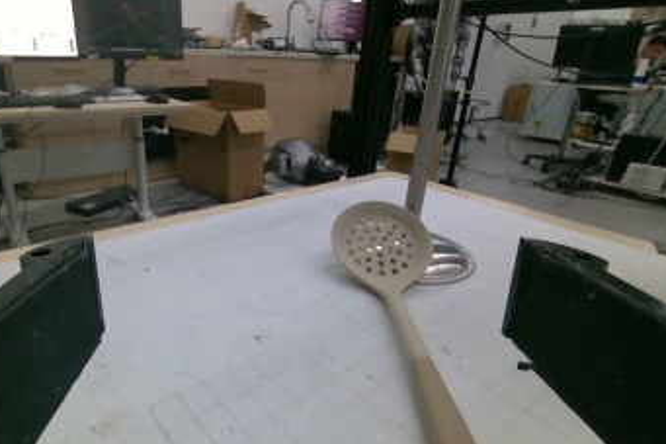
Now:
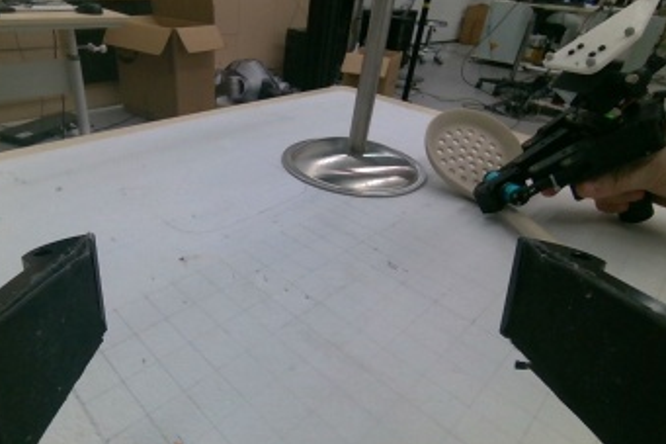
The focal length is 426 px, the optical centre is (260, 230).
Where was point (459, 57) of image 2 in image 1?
[504, 134]
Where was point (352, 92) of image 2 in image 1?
[404, 180]
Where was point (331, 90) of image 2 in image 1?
[381, 177]
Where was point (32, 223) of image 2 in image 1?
[127, 300]
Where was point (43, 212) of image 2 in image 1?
[136, 290]
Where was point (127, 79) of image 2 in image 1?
[183, 156]
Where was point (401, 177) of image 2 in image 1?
[451, 264]
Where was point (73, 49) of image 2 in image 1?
[139, 132]
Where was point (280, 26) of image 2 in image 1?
[325, 108]
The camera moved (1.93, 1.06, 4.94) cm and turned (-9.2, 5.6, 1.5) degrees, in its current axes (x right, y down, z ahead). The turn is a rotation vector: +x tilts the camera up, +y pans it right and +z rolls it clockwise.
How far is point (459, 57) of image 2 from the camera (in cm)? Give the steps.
Same point in image 1: (504, 134)
Lens distortion: small
With the camera's turn undone = (504, 134) rotated by (9.2, -5.6, -1.5) degrees = (459, 60)
Parallax in y = 60 - 57 = 3 px, too small to triangulate
Depth by eye ~ 400.5 cm
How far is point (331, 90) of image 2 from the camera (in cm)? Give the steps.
Same point in image 1: (381, 177)
Lens distortion: small
With the camera's turn undone = (381, 177) rotated by (9.2, -5.6, -1.5) degrees = (338, 105)
Parallax in y = 105 - 90 = 15 px
Pixels from centre = 105 - 230 = -125 px
Depth = (focal length * move down - pixels from centre * move ahead) / parallax = (426 * 1.06 - (-125) * 4.94) / 15 = (451.56 - (-617.5)) / 15 = 1069.06 / 15 = 71.3 cm
